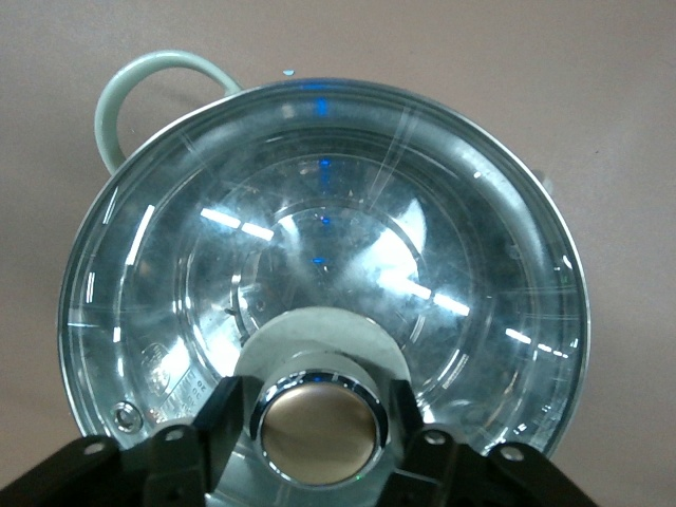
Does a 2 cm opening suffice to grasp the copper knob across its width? no
